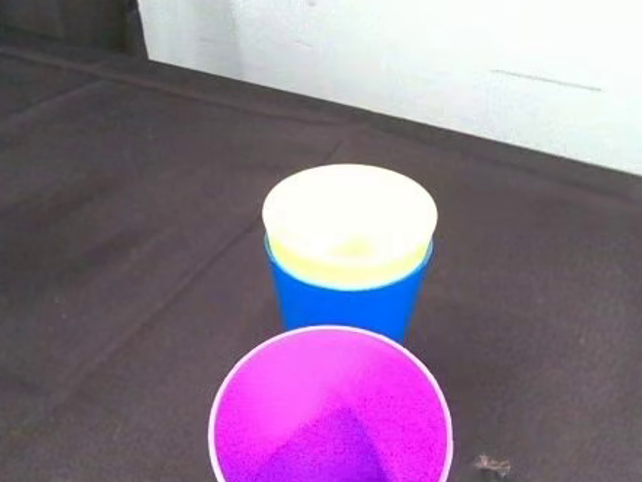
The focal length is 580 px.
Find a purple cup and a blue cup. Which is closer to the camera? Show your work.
Purple cup: at (331, 423), depth: about 17.9 cm
Blue cup: at (382, 309), depth: about 20.7 cm
Comparison: 17.9 < 20.7
Closer: purple cup
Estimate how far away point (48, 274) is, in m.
0.338
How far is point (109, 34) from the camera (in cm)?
76.8
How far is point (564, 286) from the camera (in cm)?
31.8
